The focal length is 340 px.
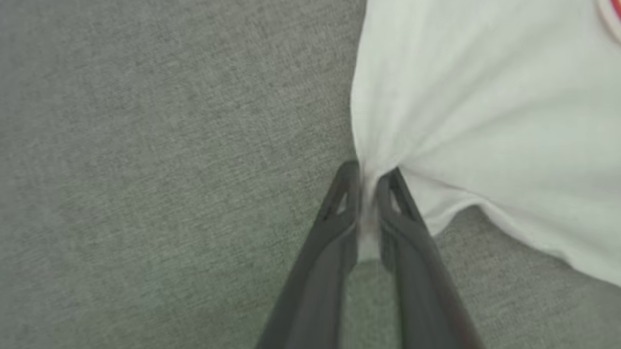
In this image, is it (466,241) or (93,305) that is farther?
(93,305)

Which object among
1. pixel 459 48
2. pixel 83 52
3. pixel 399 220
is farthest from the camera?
pixel 83 52

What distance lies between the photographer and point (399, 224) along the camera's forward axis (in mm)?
81

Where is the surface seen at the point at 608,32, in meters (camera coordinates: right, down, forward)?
(0.103, -0.049, 0.099)

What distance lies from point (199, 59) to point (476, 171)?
0.339 ft

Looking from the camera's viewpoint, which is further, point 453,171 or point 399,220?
point 453,171

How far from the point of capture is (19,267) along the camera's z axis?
0.137 m

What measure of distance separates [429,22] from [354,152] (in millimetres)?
52

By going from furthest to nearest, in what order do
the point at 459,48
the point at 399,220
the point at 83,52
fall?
1. the point at 83,52
2. the point at 459,48
3. the point at 399,220

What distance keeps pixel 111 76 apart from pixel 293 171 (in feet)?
0.246

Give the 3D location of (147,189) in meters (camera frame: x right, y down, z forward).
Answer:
(-0.057, 0.005, 0.126)

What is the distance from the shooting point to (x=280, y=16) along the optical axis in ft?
0.379

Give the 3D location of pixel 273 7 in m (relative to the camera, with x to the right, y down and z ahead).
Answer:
(-0.013, -0.058, 0.116)

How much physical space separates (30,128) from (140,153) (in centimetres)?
4.6

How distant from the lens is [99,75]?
12.8 centimetres

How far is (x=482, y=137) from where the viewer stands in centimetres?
10.6

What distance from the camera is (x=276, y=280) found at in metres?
0.120

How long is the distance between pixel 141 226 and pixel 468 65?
0.127 m

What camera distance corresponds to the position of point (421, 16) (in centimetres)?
10.8

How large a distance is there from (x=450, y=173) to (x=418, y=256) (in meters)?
0.048

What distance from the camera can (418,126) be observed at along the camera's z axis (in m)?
0.108

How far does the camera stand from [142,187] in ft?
0.416

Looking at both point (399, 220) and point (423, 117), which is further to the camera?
point (423, 117)
